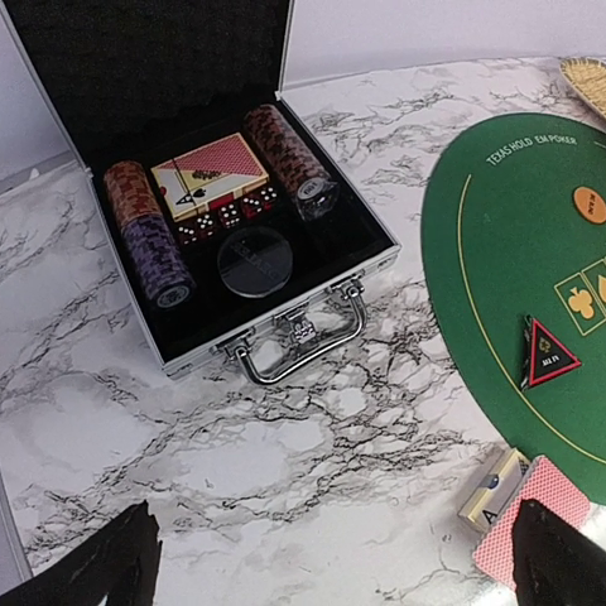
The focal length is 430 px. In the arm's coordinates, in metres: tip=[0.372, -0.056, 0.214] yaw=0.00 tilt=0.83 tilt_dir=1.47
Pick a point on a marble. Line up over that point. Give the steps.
Marble: pixel (312, 489)
Where the gripper would land: (303, 499)
Offset right in the picture ≈ 0.006 m
Offset up in the picture ≈ 0.008 m
Picture right, in the arm's axes = (cos(yaw), sin(yaw)) = (cos(0.00), sin(0.00)) = (1.000, 0.000)
Picture up, in the arm's axes = (-sin(yaw), cos(yaw)) = (0.000, 1.000)
Move = offset right × picture right + offset up × picture up = 0.006 × (1.000, 0.000) + 0.008 × (0.000, 1.000) = (0.006, 0.008) m
Target = tip + move = (0.372, -0.056) + (0.006, 0.008) = (0.378, -0.048) m
Length of the move = √(0.006² + 0.008²) = 0.010 m
Lined up already (within 0.02 m)? 0.010 < 0.02, so yes
